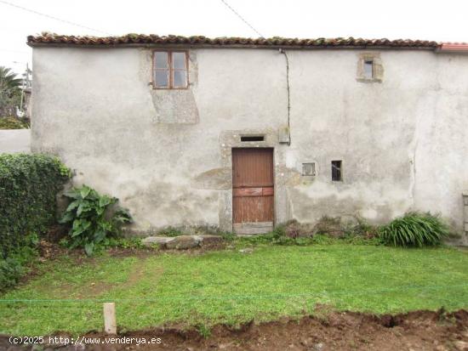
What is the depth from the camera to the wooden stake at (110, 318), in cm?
390.2
